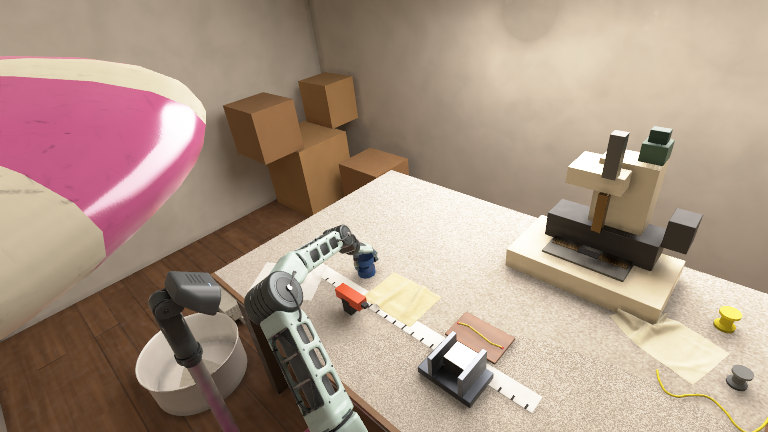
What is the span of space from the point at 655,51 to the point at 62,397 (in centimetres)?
348.7

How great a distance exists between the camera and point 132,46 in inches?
103.14

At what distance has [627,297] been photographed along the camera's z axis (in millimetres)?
1258

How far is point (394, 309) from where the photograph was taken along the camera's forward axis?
1416 millimetres

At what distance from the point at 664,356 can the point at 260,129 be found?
2558 mm

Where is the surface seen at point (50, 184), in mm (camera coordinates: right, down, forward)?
(-165, -16, 202)

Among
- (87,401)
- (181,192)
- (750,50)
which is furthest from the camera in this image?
(181,192)

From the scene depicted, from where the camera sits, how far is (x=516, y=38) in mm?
2351

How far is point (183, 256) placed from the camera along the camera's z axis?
3183 mm

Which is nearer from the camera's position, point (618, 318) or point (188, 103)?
point (188, 103)

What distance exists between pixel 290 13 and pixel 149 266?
2.287 metres

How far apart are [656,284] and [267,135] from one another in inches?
96.58

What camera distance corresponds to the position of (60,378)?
230.7 centimetres

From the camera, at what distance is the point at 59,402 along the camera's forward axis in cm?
217.3

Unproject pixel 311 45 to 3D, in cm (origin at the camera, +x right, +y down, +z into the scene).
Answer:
(-63.1, -148.4, 356.3)

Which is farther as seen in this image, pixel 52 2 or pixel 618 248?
pixel 52 2

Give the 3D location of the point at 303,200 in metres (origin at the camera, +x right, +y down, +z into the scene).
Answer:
(-0.666, -0.128, 3.387)

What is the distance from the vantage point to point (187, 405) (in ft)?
6.508

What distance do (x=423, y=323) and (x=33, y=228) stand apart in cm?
125.6

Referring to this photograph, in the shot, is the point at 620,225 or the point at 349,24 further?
the point at 349,24

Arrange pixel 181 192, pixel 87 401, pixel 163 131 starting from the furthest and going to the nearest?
1. pixel 181 192
2. pixel 87 401
3. pixel 163 131

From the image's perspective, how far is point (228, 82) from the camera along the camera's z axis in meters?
3.139

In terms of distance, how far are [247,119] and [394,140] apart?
121.1 centimetres
